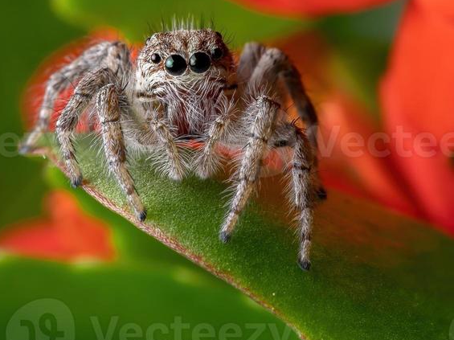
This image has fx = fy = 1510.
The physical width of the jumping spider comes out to 1.3 cm.
